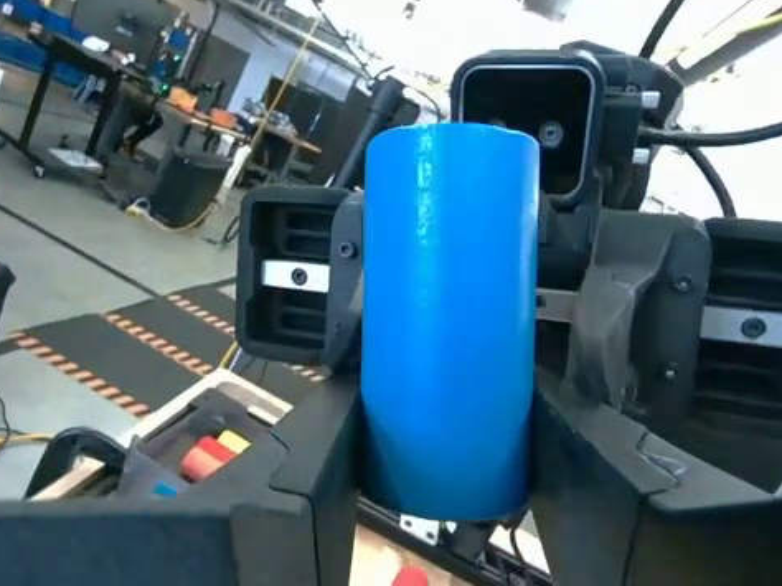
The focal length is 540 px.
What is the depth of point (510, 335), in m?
0.085
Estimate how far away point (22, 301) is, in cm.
232.8
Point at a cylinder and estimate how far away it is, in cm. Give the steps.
Pixel: (451, 172)
Edges: (446, 519), (451, 124)
Span in the image = √((451 − 446)² + (519 − 124)²) = 395 px
True span ≈ 6.1 cm
Depth = focal length × true span / span in the image = 540 × 6.1 / 395 = 8.3 cm
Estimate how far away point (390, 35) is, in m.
4.859
